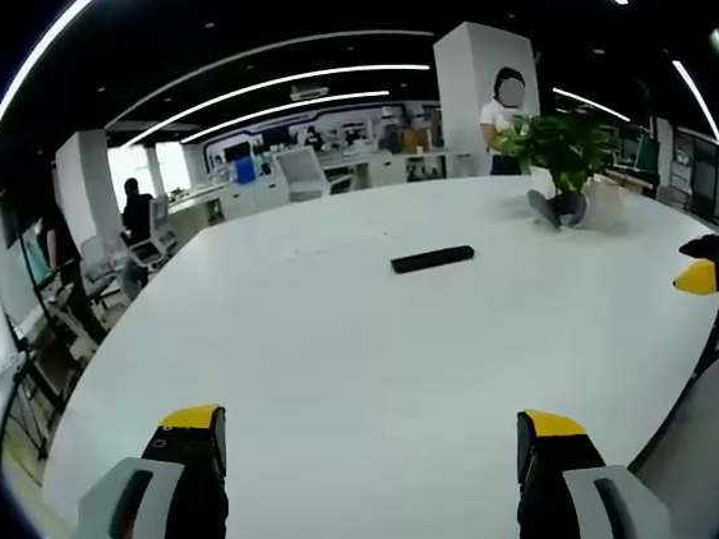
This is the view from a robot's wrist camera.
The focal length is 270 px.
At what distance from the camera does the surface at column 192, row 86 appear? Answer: 284.4 centimetres
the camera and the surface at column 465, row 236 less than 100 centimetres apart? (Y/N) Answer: Y
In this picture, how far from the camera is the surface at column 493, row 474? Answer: 14.2 centimetres
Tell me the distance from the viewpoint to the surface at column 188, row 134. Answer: 457.9 centimetres
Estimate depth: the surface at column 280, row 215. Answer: 95.1 centimetres
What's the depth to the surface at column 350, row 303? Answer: 38.7 centimetres
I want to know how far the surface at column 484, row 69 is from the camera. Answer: 216.1 centimetres
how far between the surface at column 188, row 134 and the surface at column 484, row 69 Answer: 579.1 centimetres
